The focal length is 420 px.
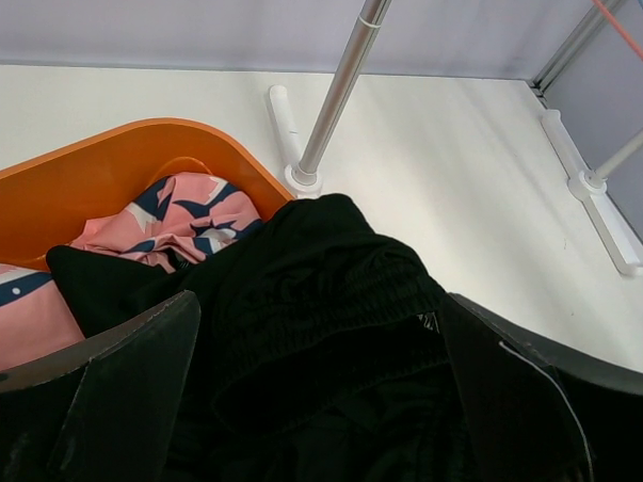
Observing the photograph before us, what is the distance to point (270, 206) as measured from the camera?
38.2 cm

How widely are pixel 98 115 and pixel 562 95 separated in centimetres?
93.0

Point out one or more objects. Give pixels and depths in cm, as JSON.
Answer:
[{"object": "pink shorts", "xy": [187, 220], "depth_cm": 38.2}]

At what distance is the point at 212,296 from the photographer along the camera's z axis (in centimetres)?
29.1

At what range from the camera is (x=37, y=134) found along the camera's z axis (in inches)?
21.14

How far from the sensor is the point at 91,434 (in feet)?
0.262

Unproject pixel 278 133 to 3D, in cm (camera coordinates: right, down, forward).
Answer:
(-6.3, -16.0, 62.3)

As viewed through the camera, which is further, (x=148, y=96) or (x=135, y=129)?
(x=148, y=96)

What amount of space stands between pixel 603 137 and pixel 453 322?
92.6 cm

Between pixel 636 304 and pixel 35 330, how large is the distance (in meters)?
0.778

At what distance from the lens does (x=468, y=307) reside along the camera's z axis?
124 millimetres

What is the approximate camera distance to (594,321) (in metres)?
0.599

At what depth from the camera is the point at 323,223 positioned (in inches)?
12.66

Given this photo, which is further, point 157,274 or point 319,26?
point 319,26

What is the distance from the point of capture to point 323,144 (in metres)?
0.517

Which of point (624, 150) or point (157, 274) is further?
point (624, 150)

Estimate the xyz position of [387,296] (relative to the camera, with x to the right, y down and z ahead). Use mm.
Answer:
(43, 37, 271)

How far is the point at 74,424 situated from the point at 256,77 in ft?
2.300
